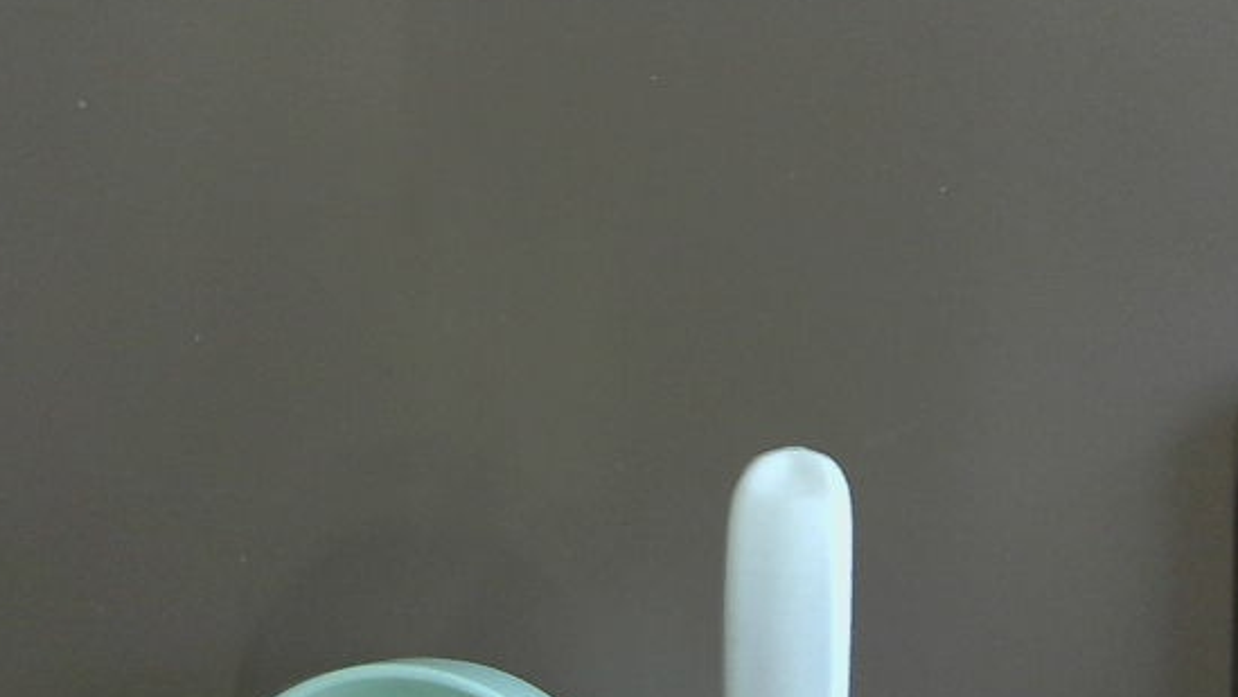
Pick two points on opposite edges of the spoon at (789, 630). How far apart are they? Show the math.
Actual size ≈ 1.8 cm
Endpoints: (724, 630), (851, 630)
Size in the image = 851 − 724 = 127 px
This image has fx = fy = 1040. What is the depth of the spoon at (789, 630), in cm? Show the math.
Depth = focal length × actual size / size in the image = 1040 × 1.8 / 127 = 14.7 cm
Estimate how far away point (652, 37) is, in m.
0.324
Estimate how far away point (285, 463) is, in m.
0.343
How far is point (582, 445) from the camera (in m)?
0.321
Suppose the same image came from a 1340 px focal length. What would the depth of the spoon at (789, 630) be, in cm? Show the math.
Depth = focal length × actual size / size in the image = 1340 × 1.8 / 127 = 19.0 cm
